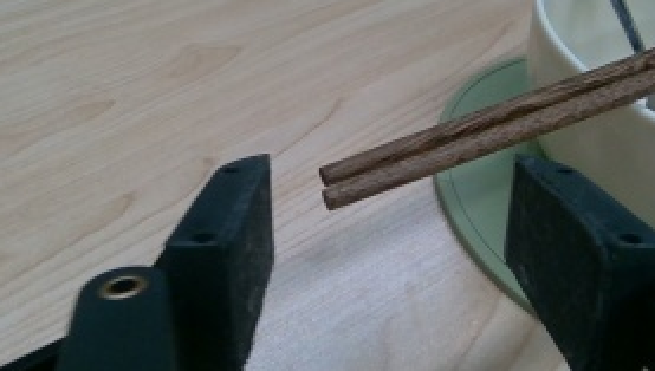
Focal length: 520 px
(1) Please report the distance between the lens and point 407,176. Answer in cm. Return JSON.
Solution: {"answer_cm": 10.7}
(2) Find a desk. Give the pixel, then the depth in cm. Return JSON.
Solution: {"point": [53, 98], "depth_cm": 23.6}
